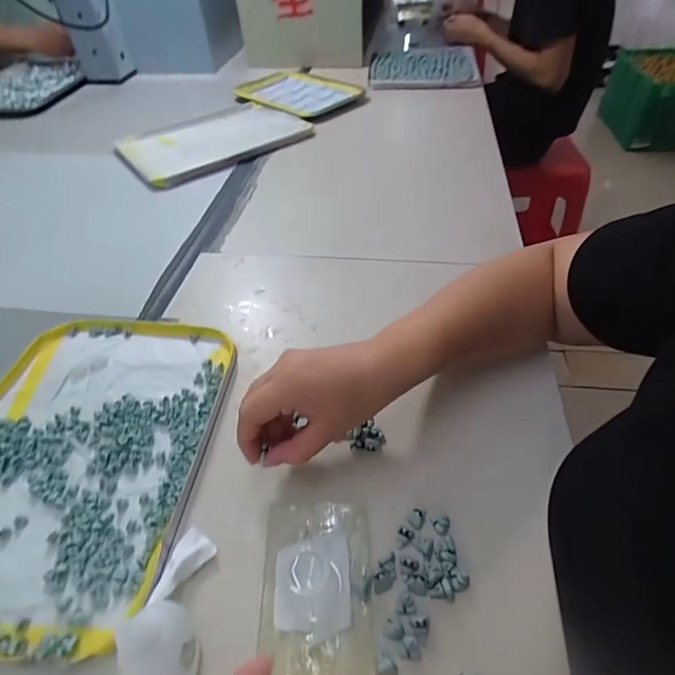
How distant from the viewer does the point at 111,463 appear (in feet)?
1.11

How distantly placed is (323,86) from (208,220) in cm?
55.6

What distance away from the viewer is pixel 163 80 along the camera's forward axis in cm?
109.8

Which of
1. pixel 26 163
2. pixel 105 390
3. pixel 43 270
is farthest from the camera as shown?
pixel 43 270

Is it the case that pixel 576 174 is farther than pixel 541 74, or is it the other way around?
pixel 576 174

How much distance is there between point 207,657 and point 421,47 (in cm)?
132.0

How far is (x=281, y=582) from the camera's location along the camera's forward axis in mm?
276

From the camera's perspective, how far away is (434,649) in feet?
0.84

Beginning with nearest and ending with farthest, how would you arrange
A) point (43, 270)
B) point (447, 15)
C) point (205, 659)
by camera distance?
1. point (205, 659)
2. point (43, 270)
3. point (447, 15)

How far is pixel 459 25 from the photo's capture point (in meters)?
1.13

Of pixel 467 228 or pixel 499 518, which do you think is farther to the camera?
pixel 467 228

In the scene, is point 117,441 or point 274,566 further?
point 117,441

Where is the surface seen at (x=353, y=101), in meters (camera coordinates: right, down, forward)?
(0.034, -0.490, 0.889)

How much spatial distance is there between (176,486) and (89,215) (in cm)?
72.3

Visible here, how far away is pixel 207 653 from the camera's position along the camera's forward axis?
0.854 feet

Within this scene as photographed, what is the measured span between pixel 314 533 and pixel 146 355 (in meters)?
0.24

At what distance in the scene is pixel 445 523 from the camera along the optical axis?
0.973 feet

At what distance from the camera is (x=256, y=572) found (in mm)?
284

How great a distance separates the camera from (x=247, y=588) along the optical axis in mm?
280

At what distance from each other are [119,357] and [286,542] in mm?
251

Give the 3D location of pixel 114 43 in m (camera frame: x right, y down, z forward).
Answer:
(-0.533, -0.702, 1.029)

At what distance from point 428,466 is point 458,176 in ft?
3.18

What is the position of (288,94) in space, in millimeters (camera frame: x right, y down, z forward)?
(-107, -531, 937)
